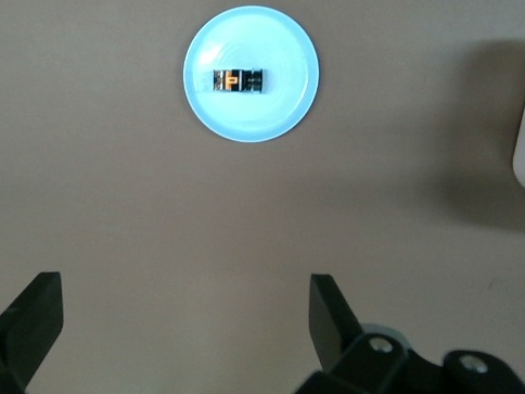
You point straight at the switch after moving 45 millimeters right and 106 millimeters up.
Moving straight along its axis, the tool tip reaches the level of the switch after 409 millimeters.
